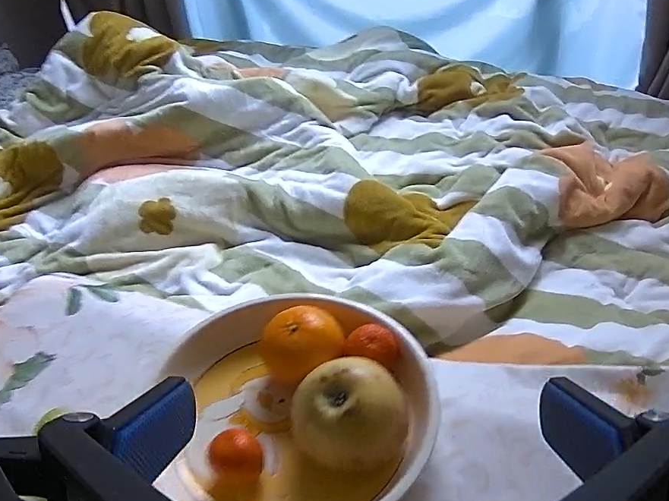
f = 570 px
> Who is nearer to the camera, the orange at 302,335 or the green apple at 348,408?
The green apple
> Looking at the green apple at 348,408, how wide is it?
Around 2.7 inches
